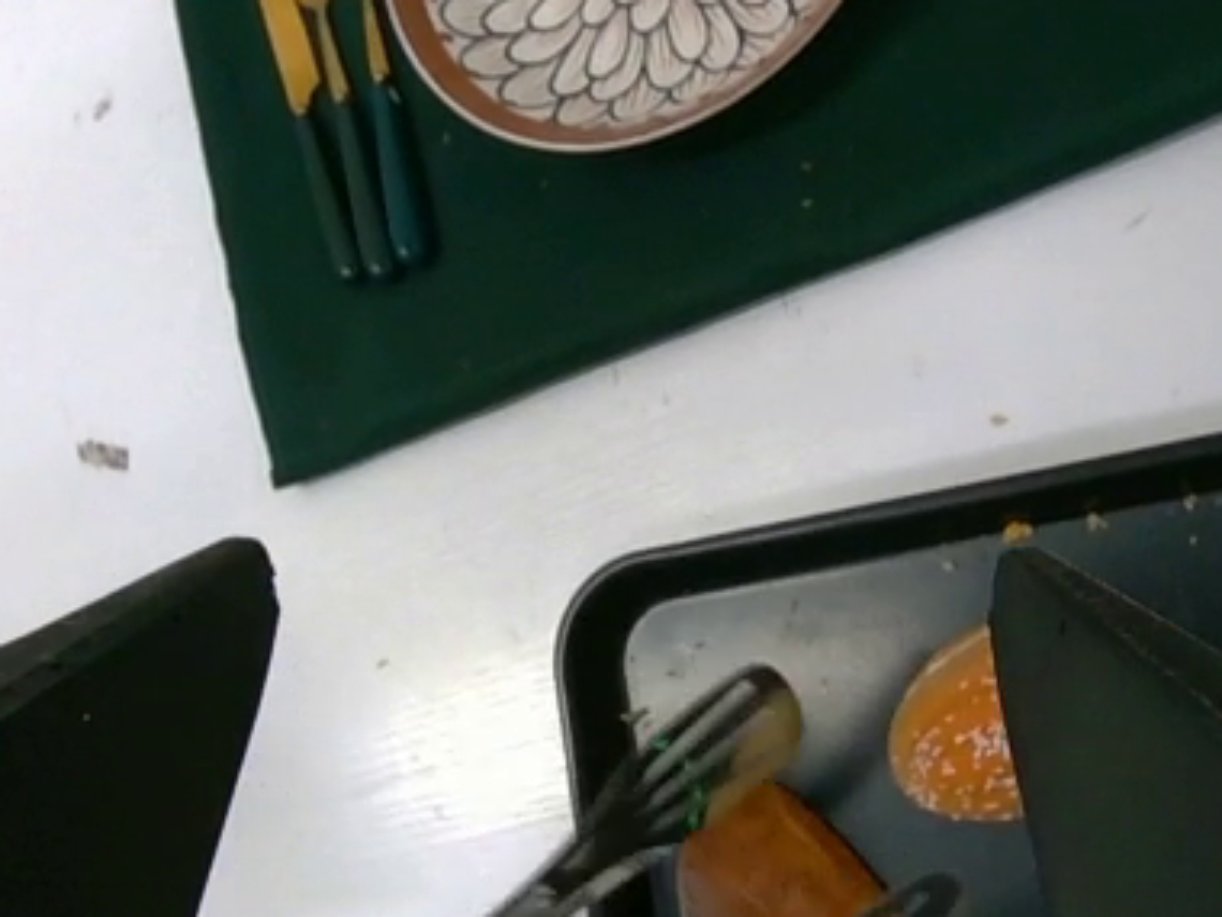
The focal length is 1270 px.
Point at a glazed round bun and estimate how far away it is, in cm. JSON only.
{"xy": [950, 741], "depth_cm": 36.8}
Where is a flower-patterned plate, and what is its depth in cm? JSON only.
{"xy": [586, 8], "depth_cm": 49.0}
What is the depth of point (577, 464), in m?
0.478
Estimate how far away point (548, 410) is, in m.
0.485
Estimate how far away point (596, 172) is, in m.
0.483
